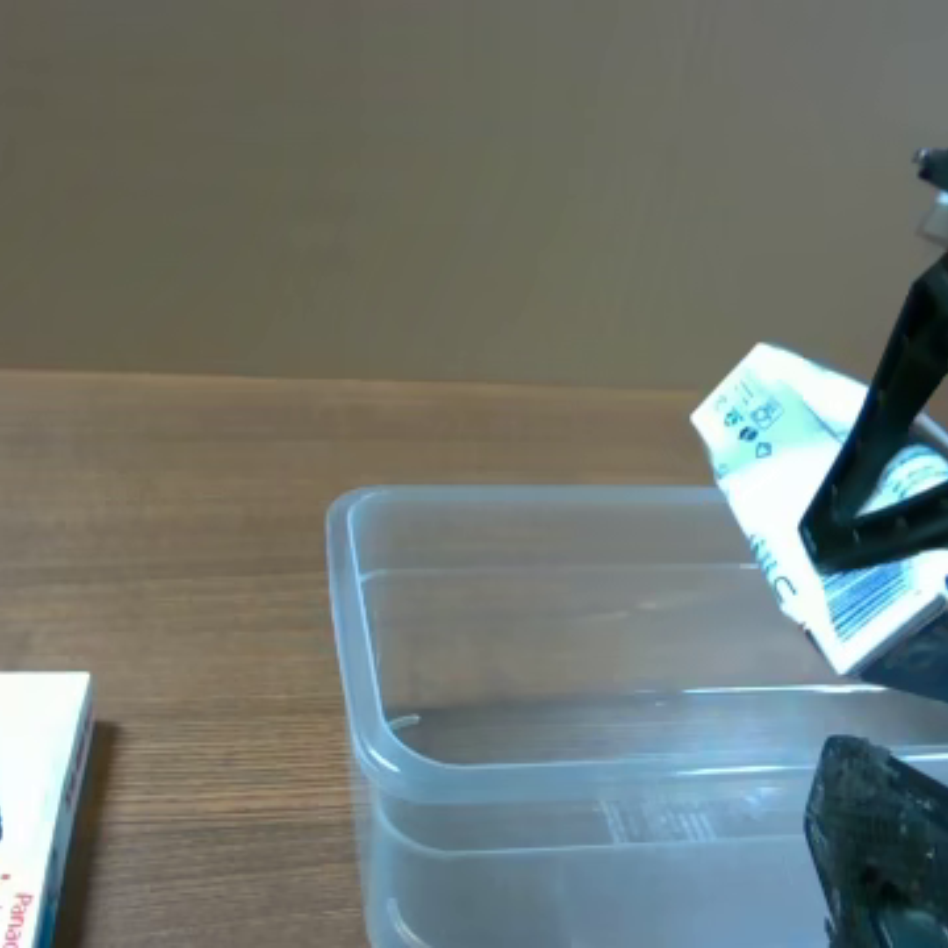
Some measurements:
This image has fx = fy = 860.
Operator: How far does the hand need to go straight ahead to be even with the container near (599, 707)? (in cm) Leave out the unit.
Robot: 20.7
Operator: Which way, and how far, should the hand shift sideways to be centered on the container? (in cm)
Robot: right: 8.1
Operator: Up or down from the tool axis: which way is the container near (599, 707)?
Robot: down
